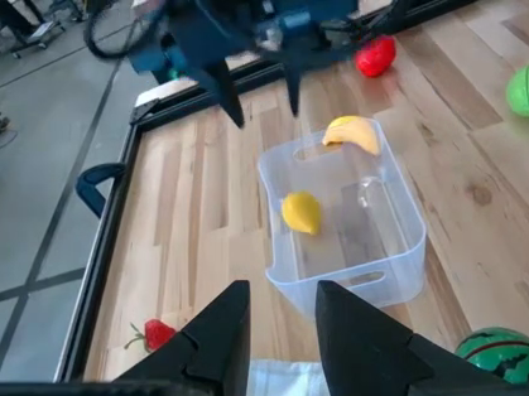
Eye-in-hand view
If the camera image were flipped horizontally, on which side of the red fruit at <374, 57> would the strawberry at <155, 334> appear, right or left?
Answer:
right
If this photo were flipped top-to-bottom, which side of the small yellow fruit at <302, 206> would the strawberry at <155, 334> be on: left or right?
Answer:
left
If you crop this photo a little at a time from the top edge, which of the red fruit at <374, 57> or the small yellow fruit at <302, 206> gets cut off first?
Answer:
the red fruit
